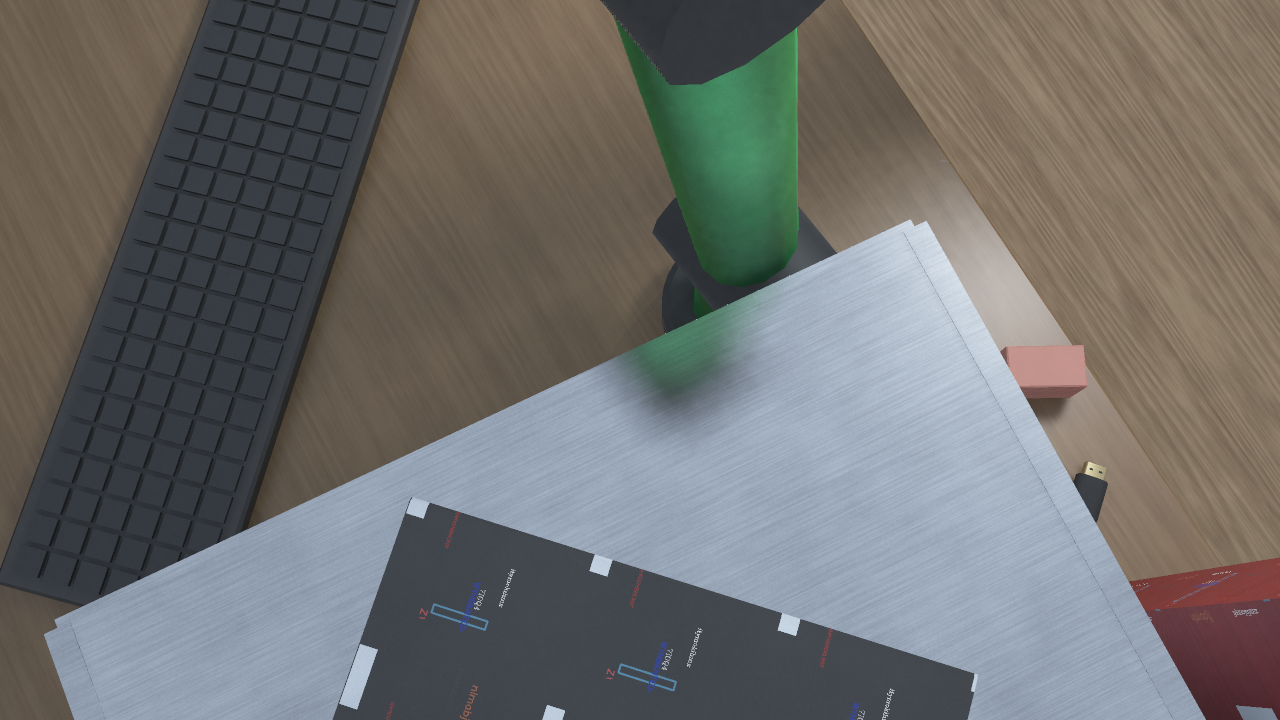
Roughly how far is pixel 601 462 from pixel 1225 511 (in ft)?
3.98

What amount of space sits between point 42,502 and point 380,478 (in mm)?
358

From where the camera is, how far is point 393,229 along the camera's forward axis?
797 mm

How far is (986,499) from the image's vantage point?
48.5cm

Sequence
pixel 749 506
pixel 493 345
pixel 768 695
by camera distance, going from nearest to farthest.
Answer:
1. pixel 768 695
2. pixel 749 506
3. pixel 493 345

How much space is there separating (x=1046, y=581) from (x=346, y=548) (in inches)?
10.47

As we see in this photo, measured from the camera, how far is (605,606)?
46.5 cm

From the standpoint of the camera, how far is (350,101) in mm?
799

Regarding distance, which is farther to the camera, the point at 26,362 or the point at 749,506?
the point at 26,362

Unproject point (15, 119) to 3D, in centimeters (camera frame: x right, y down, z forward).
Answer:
(-40.3, -15.5, 81.9)

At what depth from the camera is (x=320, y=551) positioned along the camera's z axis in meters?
0.48

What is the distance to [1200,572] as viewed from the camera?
61.7 cm

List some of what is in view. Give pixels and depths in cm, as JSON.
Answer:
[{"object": "keyboard", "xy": [209, 295], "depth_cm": 77.1}]

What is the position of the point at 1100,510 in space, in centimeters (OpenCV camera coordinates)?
(26.9, 8.8, 74.1)

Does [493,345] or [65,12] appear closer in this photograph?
[493,345]

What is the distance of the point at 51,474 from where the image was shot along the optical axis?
2.455 feet

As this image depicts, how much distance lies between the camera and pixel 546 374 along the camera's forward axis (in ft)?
2.54

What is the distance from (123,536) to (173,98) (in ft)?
0.91
